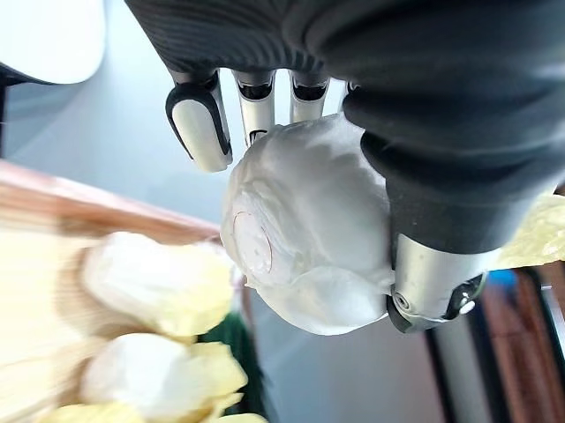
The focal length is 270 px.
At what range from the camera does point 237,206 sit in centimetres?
10.8

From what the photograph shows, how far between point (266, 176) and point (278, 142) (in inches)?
0.57

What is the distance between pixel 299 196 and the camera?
0.09m

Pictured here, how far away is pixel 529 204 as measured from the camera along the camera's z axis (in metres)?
0.06

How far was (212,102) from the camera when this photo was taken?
0.11 m

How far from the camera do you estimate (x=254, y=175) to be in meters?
0.10

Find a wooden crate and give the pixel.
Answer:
(79, 198)

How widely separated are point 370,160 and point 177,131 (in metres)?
0.09

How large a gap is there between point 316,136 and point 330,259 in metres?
0.05

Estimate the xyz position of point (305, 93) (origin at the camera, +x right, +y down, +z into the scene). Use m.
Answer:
(0.008, -0.063, 0.133)

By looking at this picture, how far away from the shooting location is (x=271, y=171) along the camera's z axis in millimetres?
100

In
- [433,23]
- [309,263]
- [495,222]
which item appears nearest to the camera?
[433,23]

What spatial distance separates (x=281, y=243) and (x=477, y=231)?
60 mm

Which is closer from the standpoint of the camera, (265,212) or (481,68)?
(481,68)

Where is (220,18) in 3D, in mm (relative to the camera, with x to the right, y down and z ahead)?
(-17, -48, 64)

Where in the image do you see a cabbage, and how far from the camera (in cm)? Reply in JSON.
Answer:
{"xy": [309, 229], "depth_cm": 9.3}

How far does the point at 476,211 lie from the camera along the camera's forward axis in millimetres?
62

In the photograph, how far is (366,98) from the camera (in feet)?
0.19

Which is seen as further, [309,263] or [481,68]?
[309,263]
